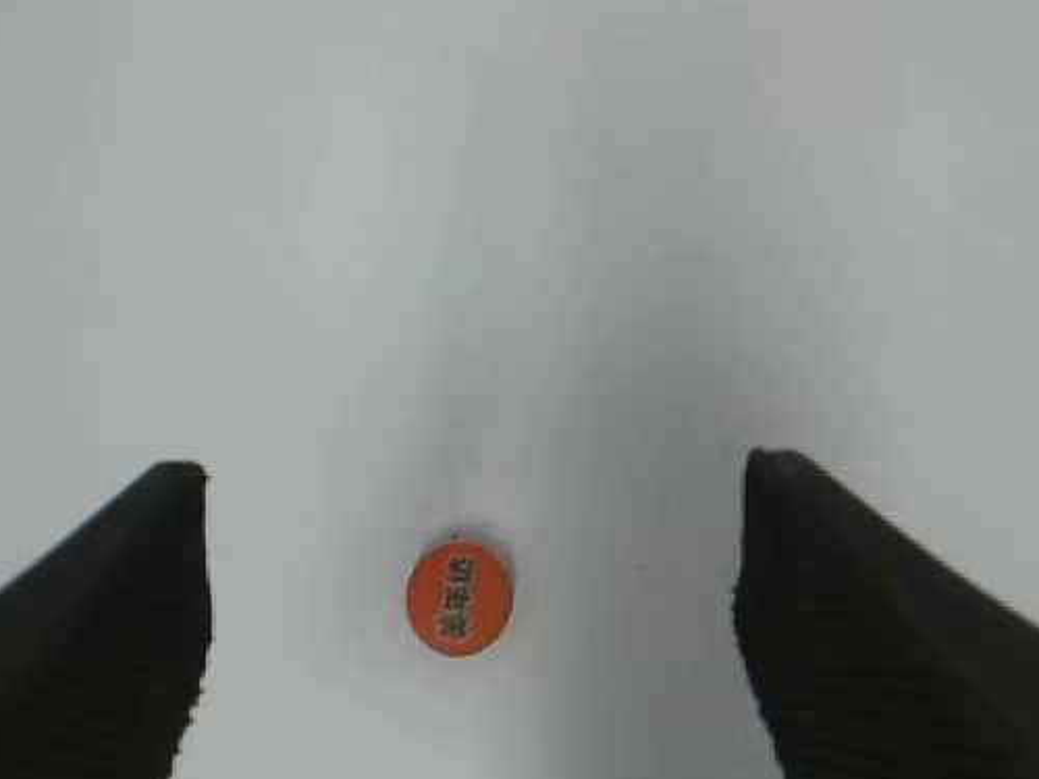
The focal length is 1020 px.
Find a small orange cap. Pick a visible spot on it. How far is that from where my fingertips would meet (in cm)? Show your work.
Where the fingertips would meet: at (476, 537), depth ≈ 12.1 cm
Small orange cap: at (462, 591), depth ≈ 26.8 cm
Forward = object depth - fingertip depth = 26.8 - 12.1 = 14.7 cm
Right of the fingertips ≈ -0.5 cm
Down from the fingertips ≈ 4.5 cm
Distance = √(forward² + right² + down²) = √(14.7² + (-0.5)² + 4.5²) = 15.4 cm
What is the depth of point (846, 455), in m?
0.288
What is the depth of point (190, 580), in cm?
11.2
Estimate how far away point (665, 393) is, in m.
0.295
